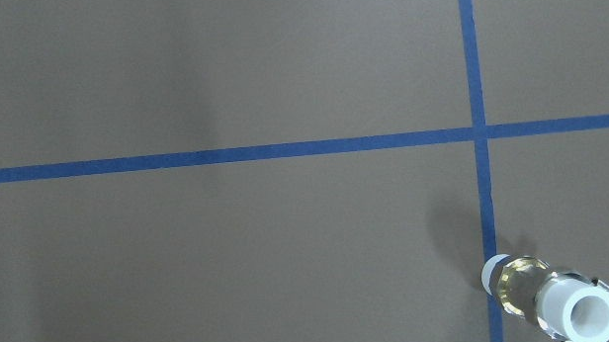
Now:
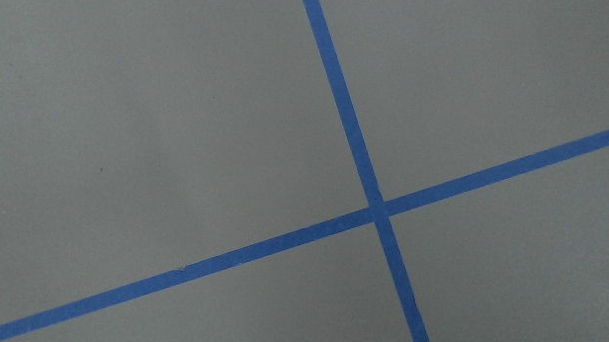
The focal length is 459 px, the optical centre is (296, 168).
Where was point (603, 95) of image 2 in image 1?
[161, 125]
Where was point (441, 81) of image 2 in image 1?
[19, 79]
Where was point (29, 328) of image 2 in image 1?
out of view
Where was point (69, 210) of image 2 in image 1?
out of view
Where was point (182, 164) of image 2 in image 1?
out of view
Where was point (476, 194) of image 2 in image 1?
[26, 187]
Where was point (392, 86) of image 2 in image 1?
out of view
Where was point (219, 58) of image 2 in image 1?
out of view
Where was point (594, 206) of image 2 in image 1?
[130, 221]
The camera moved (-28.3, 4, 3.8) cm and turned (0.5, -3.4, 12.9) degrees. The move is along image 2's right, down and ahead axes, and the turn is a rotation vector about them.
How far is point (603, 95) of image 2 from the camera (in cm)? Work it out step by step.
In image 1: (161, 125)
Lens distortion: small
Without the rotation = (161, 125) rotated by (-0.5, 3.4, -12.9) degrees = (184, 157)
Parallax in x = 184 - 603 = -419 px
Pixels from centre = 184 - 296 = -112 px
Depth = (focal length * move right - pixels from centre * move ahead) / parallax = (459 * (-28.3) - (-112) * 3.8) / (-419) = (-12989.7 - (-425.6)) / (-419) = -12564.1 / (-419) = 30.0 cm
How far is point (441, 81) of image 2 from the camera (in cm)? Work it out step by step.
In image 1: (19, 79)
Lens distortion: small
Without the rotation = (19, 79) rotated by (-0.5, 3.4, -12.9) degrees = (43, 145)
Parallax in x = 43 - 441 = -398 px
Pixels from centre = 43 - 296 = -253 px
Depth = (focal length * move right - pixels from centre * move ahead) / parallax = (459 * (-28.3) - (-253) * 3.8) / (-398) = (-12989.7 - (-961.4)) / (-398) = -12028.3 / (-398) = 30.2 cm
